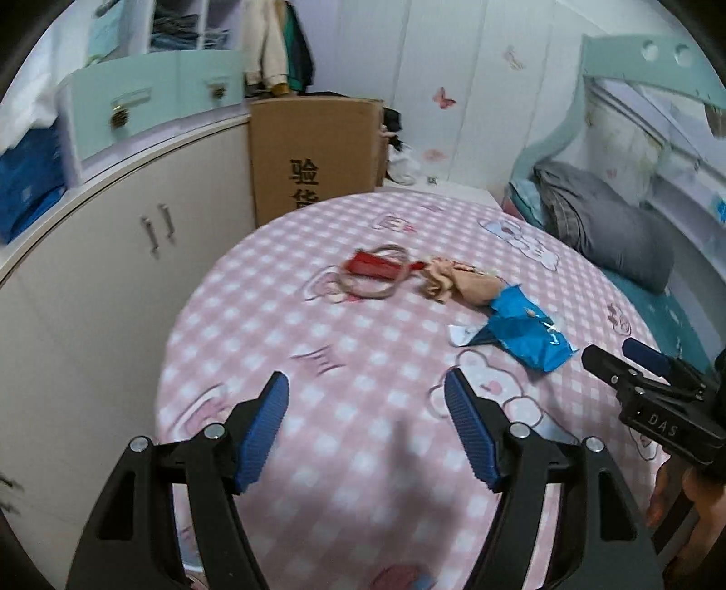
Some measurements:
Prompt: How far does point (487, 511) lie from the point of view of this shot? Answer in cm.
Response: Approx. 11.6 centimeters.

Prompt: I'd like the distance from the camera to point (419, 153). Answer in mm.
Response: Approx. 1418 millimeters.

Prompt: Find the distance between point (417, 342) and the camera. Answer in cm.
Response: Approx. 20.7 centimeters.

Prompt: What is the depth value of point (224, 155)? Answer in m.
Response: Approx. 0.750 meters.

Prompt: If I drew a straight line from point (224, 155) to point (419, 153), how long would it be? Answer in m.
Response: Approx. 1.094 meters.

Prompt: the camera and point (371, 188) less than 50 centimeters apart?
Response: Nope.

